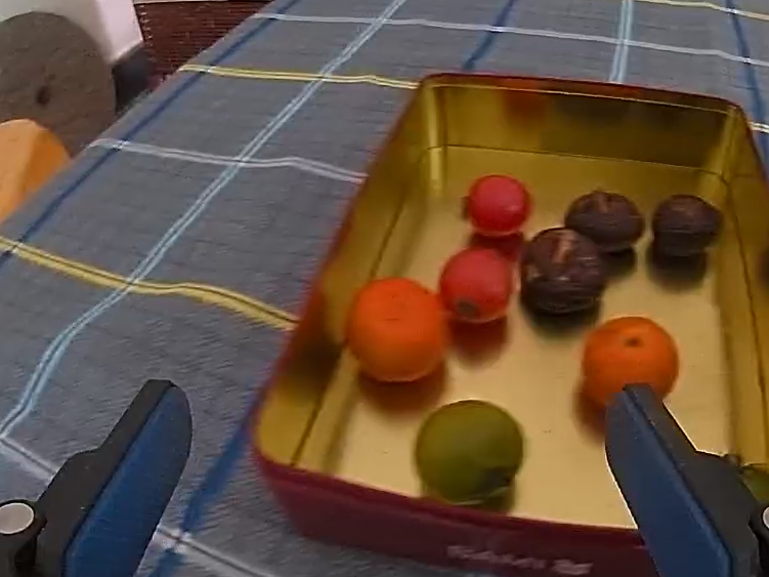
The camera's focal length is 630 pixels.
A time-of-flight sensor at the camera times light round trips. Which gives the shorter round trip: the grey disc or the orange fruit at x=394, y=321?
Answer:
the orange fruit
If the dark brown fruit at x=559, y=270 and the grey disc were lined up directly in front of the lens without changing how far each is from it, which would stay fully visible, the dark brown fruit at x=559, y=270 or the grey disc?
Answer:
the dark brown fruit
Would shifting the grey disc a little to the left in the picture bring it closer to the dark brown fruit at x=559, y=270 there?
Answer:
no
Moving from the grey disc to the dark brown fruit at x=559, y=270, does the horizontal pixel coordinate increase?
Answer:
yes
